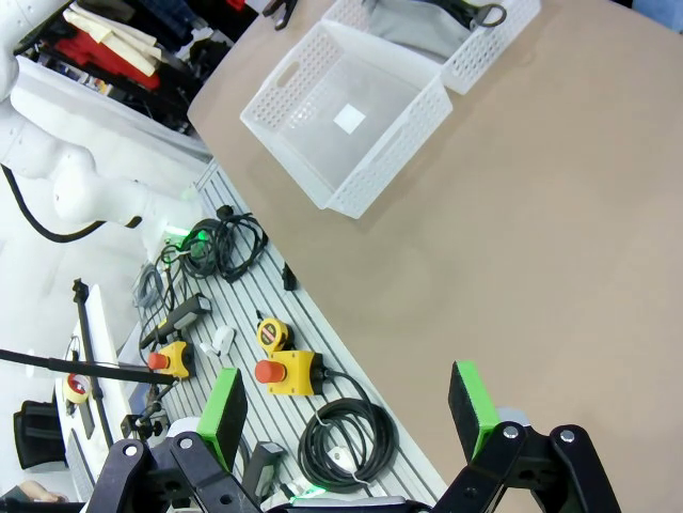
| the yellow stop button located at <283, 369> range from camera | 605 mm |
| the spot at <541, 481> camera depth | 86 mm |
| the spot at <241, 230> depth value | 856 mm |
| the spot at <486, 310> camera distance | 380 mm |
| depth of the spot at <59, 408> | 1161 mm |
